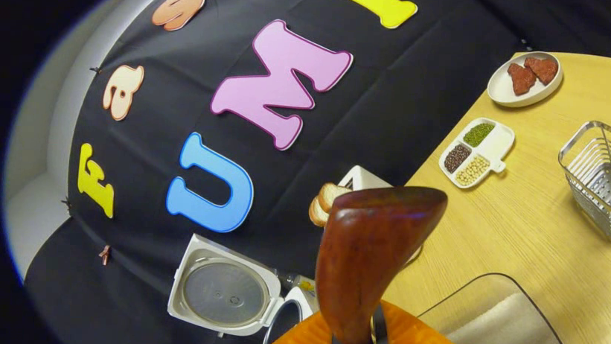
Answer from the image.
Which is closer: the wooden spoon at (368,251), the small plate at (524,77)? The closer one is the wooden spoon.
Need depth of pixel (376,71) from the camera. (Unit: cm) Pixel (376,71) sits about 58.6 centimeters away.
Tell me the distance from the viewpoint to pixel (183,119). (Unit: cm) Its depth is about 69.2 centimeters.
From this vantage point, how far off is pixel (232,149) (cm)? It's 70.7 centimeters away.
is pixel (247,175) closer than 40 centimeters to the camera
True or false? False
